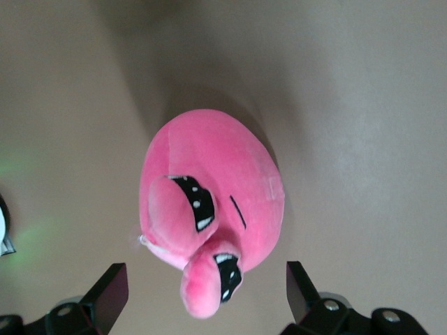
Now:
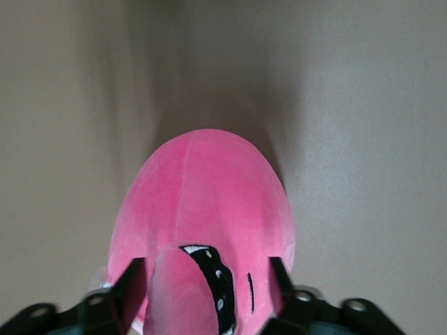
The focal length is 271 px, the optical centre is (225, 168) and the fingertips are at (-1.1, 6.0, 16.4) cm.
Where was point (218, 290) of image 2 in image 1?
[193, 197]
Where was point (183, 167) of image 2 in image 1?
[168, 138]
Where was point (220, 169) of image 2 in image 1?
[193, 130]
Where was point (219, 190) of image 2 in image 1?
[194, 144]
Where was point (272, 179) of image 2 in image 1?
[240, 130]
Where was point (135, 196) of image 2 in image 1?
[144, 169]
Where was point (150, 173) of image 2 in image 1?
[150, 151]
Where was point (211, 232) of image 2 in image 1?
[192, 170]
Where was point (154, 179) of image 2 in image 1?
[152, 154]
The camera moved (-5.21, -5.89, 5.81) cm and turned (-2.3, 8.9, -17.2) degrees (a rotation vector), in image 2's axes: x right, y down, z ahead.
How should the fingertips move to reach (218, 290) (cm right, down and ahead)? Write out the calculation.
Match in image 1: (193, 197)
Lens distortion: small
With the camera's turn undone = (193, 197) rotated by (2.3, -8.9, 17.2) degrees = (144, 169)
Disparity in y = 169 - 290 = -121 px
Pixels from centre = 169 - 168 = 1 px
Depth = (focal length * move down - pixels from centre * move ahead) / disparity = (271 * (-5.89) - 1 * 5.81) / (-121) = (-1596.19 - 5.81) / (-121) = -1602 / (-121) = 13.2 cm
Right of the camera = (x - centre x) * depth / focal length = (218 - 225) * 13.2 / 271 = -0.3 cm
Down from the camera = (y - centre y) * depth / focal length = (290 - 168) * 13.2 / 271 = 5.9 cm
Offset = (right, down, depth) - fingertips = (-0.3, 5.9, 13.2) - (-1.1, 6.0, 16.4) = (0.8, -0.1, -3.2) cm
Would closing now pinch that exact spot? maybe
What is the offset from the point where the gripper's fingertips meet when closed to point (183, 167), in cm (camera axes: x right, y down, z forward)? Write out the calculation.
Match in image 1: (168, 138)
Lens distortion: small
With the camera's turn undone = (168, 138) rotated by (2.3, -8.9, 17.2) degrees = (136, 103)
Disparity in y = 103 - 167 = -64 px
Pixels from centre = 103 - 168 = -65 px
Depth = (focal length * move down - pixels from centre * move ahead) / disparity = (271 * (-5.89) - (-65) * 5.81) / (-64) = (-1596.19 - (-377.65)) / (-64) = -1218.54 / (-64) = 19.0 cm
Right of the camera = (x - centre x) * depth / focal length = (183 - 225) * 19.0 / 271 = -2.9 cm
Down from the camera = (y - centre y) * depth / focal length = (167 - 168) * 19.0 / 271 = -0.1 cm
Offset = (right, down, depth) - fingertips = (-2.9, -0.1, 19.0) - (-1.1, 6.0, 16.4) = (-1.8, -6.1, 2.6) cm
Would closing now pinch that exact spot? no
